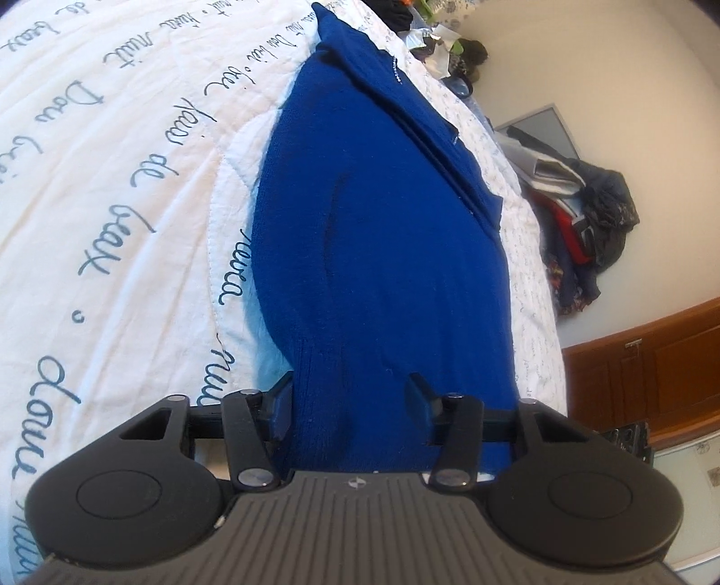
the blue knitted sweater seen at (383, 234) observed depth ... 267 millimeters.
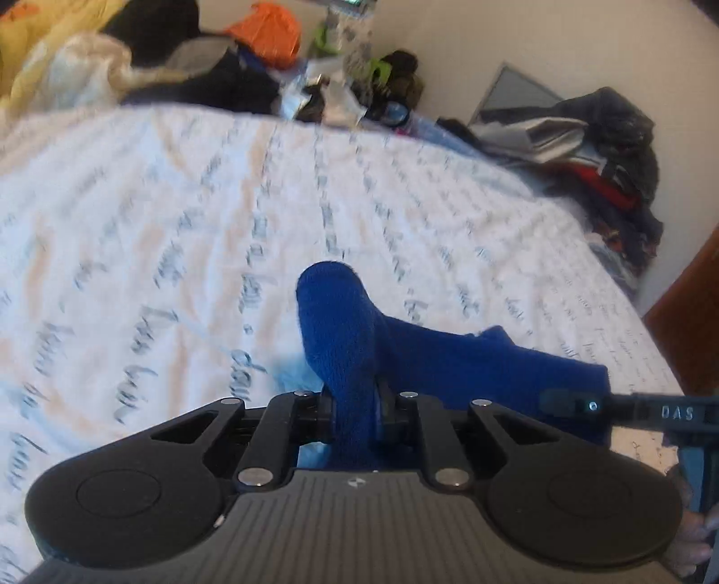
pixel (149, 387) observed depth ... 159 millimeters.
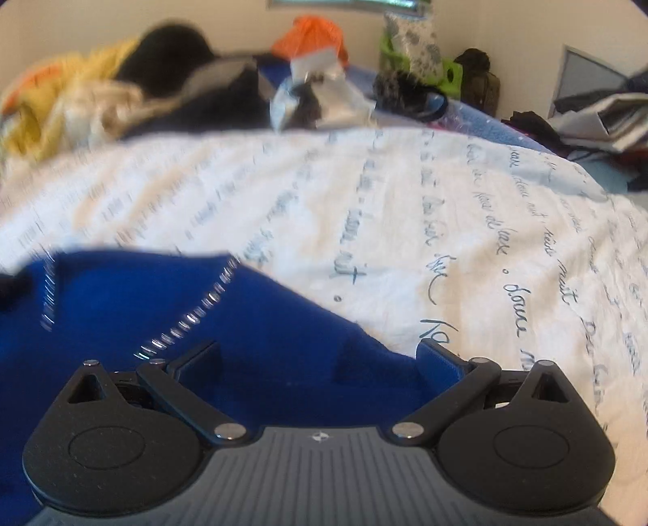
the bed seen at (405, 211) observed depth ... 264 millimeters.
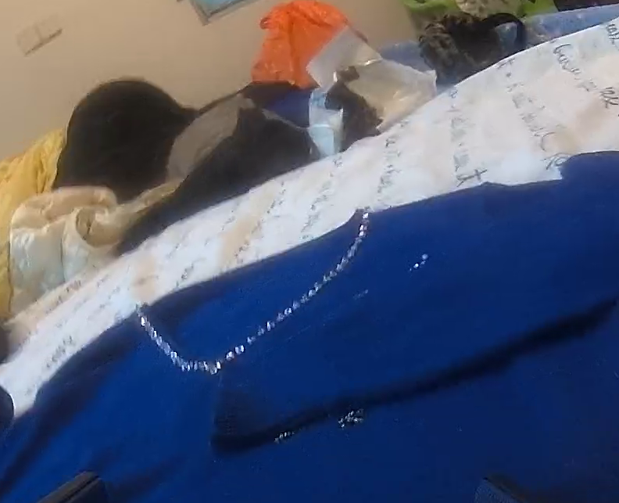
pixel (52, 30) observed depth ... 2037 millimeters.
